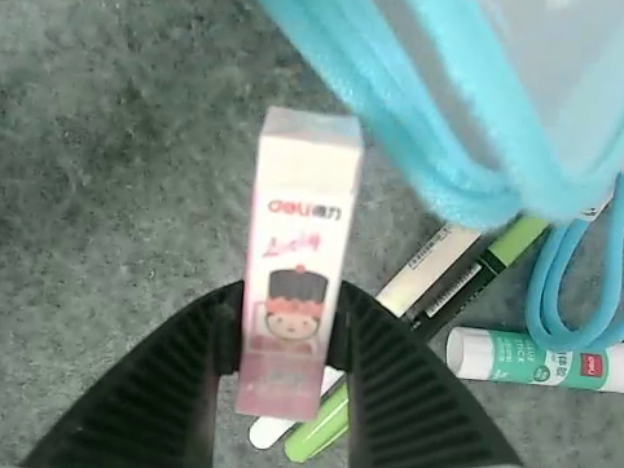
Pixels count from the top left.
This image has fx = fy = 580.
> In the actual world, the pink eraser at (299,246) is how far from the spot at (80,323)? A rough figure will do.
The pink eraser at (299,246) and the spot at (80,323) sit about 14 cm from each other.
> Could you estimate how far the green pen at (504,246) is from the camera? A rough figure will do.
The green pen at (504,246) is at a depth of 22 cm.
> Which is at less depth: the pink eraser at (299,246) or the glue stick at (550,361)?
Of the pink eraser at (299,246) and the glue stick at (550,361), the camera is closer to the pink eraser.
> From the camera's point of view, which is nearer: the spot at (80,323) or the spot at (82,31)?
Between the spot at (80,323) and the spot at (82,31), the lens is nearest to the spot at (82,31).
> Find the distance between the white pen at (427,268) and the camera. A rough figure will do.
The distance from the camera to the white pen at (427,268) comes out to 22 cm.
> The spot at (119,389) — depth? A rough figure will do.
The spot at (119,389) lies at roughly 10 cm from the camera.
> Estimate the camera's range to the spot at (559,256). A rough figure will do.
The spot at (559,256) lies at roughly 23 cm from the camera.
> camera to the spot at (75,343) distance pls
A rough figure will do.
Seen from the camera, the spot at (75,343) lies at a depth of 23 cm.
